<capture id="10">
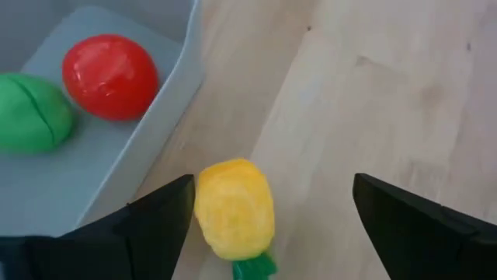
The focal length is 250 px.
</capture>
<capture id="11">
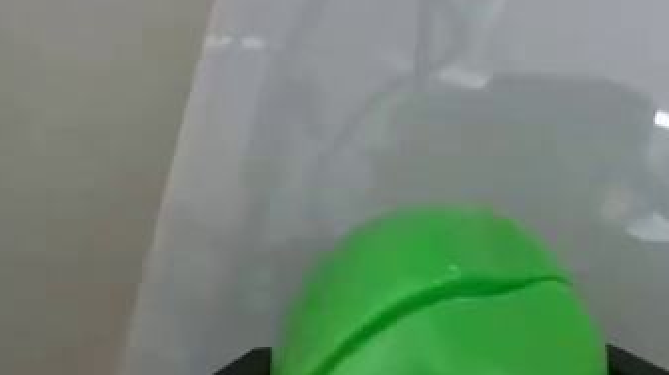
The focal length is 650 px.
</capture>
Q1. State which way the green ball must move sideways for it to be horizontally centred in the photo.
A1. Left.

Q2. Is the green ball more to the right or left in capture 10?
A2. Left.

